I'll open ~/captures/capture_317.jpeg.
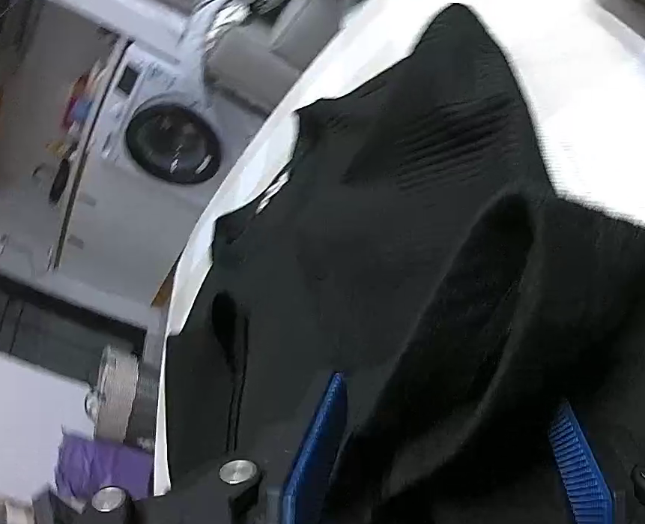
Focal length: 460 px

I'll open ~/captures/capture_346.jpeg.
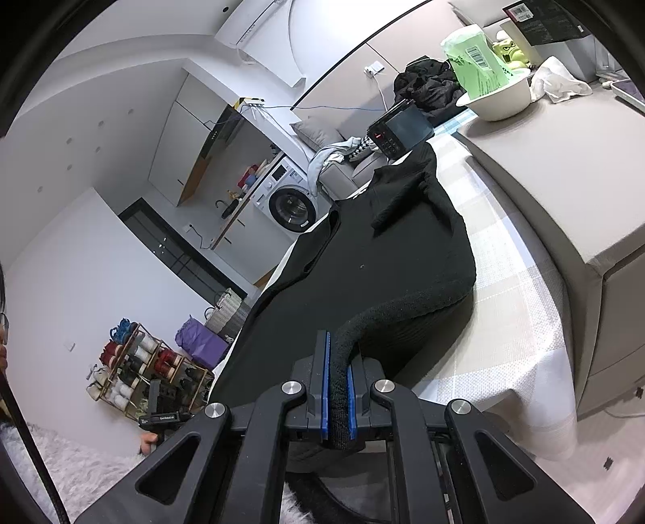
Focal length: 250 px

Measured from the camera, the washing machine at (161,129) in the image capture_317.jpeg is 211.2 cm away.
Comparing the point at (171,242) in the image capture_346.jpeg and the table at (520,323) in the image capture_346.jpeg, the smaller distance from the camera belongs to the table at (520,323) in the image capture_346.jpeg.
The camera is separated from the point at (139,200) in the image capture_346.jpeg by 271.5 cm.
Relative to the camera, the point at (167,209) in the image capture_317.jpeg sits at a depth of 260.6 cm.
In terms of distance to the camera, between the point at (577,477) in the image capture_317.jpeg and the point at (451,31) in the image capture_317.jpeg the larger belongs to the point at (451,31) in the image capture_317.jpeg.
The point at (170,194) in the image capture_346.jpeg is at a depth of 291.3 cm.
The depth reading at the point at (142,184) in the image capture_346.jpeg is 266.6 cm.
